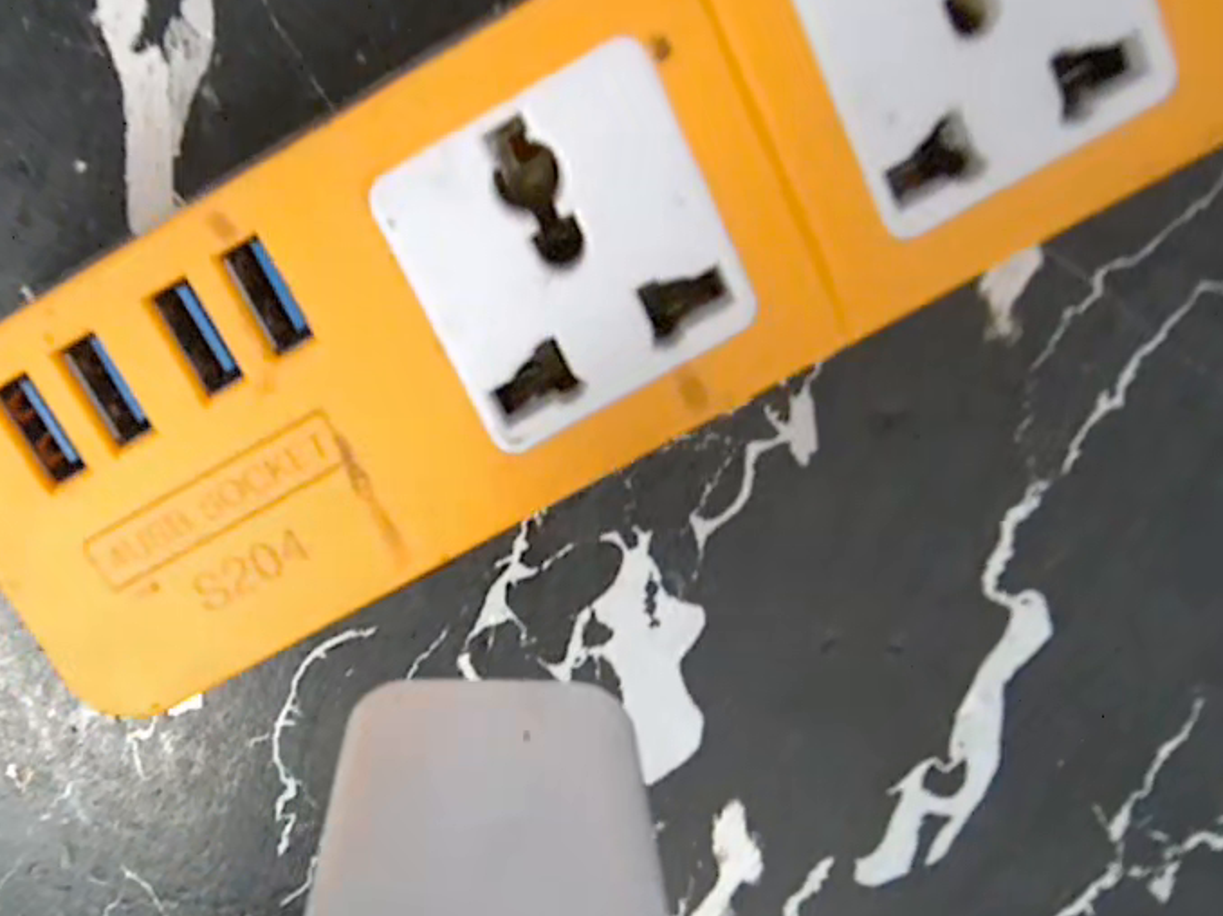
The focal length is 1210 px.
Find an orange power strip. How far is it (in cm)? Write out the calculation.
Pixel: (971, 11)
Opposite edges: (520, 3), (754, 395)
Apparent size = √((754 - 520)² + (395 - 3)²) = 457 px
Actual size ≈ 4.9 cm
Distance from the camera = focal length × actual size / apparent size = 1210 × 4.9 / 457 = 13.0 cm
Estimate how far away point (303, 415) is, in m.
0.143
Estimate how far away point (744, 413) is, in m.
0.176
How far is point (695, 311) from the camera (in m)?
0.142
